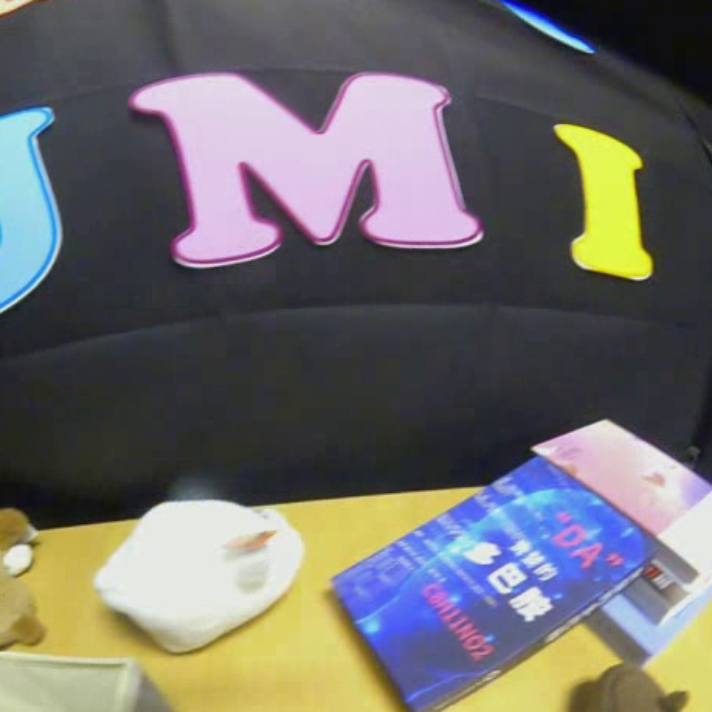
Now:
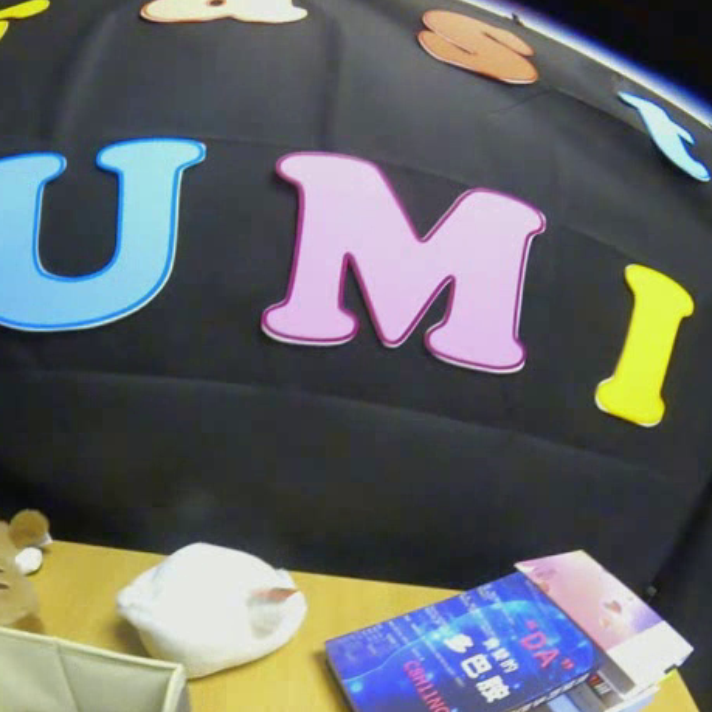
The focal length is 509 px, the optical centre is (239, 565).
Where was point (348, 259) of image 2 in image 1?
[244, 169]
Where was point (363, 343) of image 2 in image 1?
[293, 247]
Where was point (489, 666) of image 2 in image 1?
[522, 576]
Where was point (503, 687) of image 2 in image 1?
[542, 600]
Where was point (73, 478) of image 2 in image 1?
[48, 462]
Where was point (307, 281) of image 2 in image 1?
[209, 201]
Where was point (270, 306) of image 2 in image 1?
[177, 236]
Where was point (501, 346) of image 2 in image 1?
[450, 220]
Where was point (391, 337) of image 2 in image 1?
[322, 234]
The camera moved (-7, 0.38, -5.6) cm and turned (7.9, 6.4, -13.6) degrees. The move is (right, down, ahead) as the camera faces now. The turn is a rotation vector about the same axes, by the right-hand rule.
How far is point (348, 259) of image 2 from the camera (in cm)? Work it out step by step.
Same point in image 1: (244, 169)
Lens distortion: too large to triangulate
Depth ≈ 50.5 cm
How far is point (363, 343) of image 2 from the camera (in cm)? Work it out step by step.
Same point in image 1: (293, 247)
Lens distortion: too large to triangulate
Depth ≈ 57.4 cm
